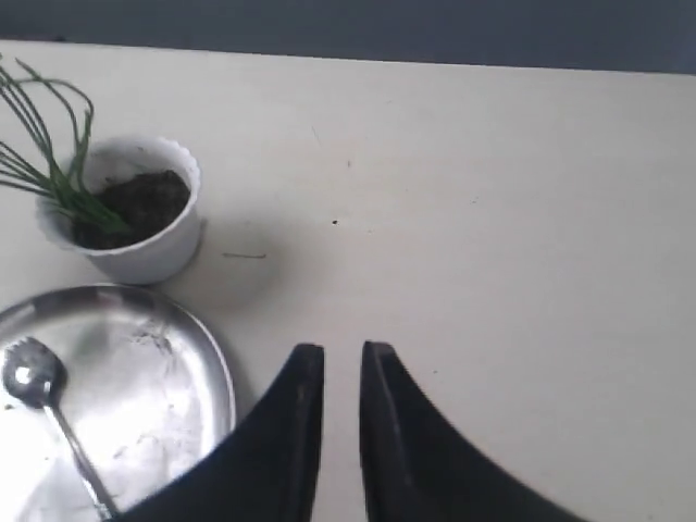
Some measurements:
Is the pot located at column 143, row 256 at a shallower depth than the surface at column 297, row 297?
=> yes
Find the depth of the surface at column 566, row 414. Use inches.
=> 15.8 inches, roughly.
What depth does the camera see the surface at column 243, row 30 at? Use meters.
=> Somewhere near 0.845 meters.
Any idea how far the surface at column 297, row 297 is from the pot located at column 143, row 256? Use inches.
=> It's about 5.4 inches.
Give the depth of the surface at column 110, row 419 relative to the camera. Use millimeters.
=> It's 404 millimeters away.
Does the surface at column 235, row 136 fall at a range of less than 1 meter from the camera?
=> yes
